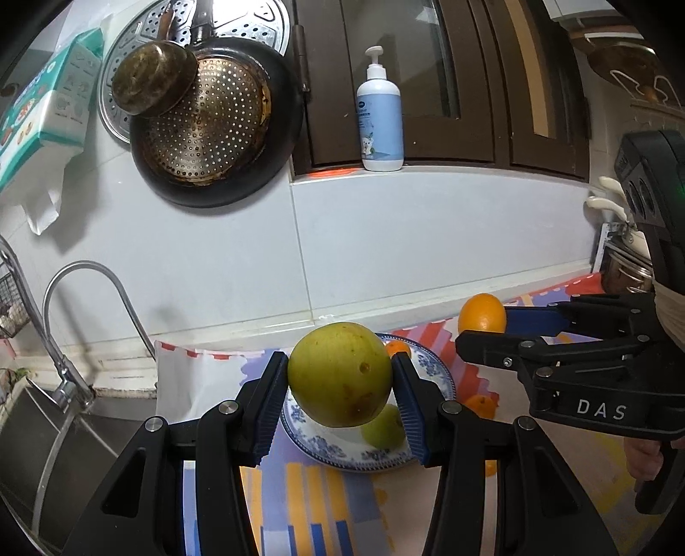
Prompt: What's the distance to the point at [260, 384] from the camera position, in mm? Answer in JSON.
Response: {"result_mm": 91}

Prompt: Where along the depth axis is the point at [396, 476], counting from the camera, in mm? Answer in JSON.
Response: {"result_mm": 210}

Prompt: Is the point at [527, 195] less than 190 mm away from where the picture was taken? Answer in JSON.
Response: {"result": false}

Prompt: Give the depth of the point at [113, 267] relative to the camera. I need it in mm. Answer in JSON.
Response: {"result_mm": 302}

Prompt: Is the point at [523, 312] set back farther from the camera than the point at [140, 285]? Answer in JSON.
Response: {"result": false}

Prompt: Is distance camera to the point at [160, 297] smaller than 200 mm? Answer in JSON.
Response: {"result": false}

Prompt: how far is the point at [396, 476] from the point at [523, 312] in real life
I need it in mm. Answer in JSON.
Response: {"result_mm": 196}

